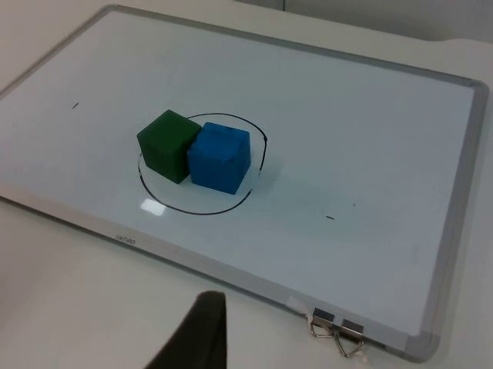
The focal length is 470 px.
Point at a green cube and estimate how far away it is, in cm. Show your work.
Pixel: (165, 141)
Endpoints: (154, 170), (182, 117)
Size in pixels = √((182 − 154)² + (170 − 117)²) = 60 px
True size ≈ 6.5 cm
Depth = focal length × true size ÷ size in pixels = 470 × 6.5 ÷ 60 = 50.9 cm
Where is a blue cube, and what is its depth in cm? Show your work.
Pixel: (219, 159)
Endpoints: (211, 187), (227, 126)
Size in pixels = √((227 − 211)² + (187 − 126)²) = 63 px
True size ≈ 6.6 cm
Depth = focal length × true size ÷ size in pixels = 470 × 6.6 ÷ 63 = 49.2 cm
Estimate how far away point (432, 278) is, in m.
0.421
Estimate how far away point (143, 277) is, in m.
0.436
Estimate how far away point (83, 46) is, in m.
0.691
